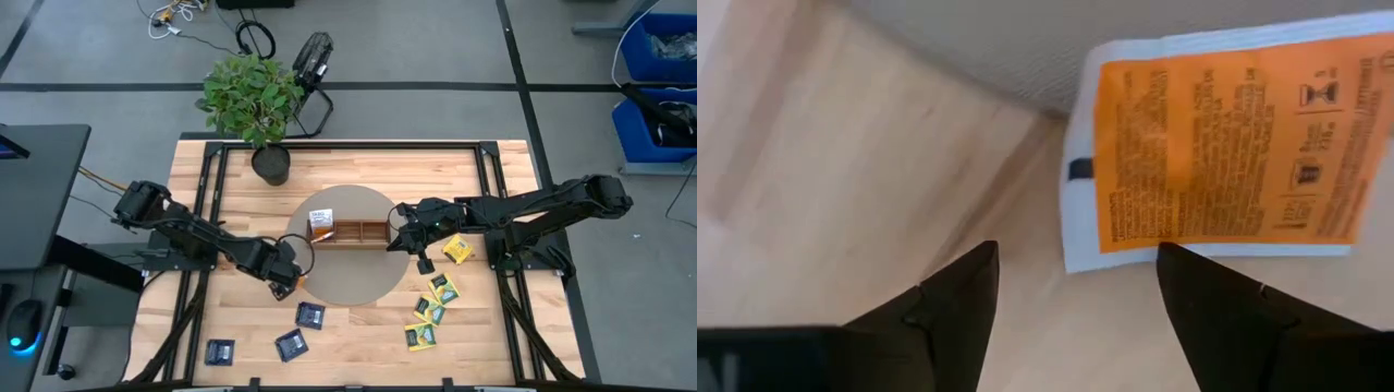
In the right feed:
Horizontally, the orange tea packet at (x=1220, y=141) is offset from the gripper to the right.
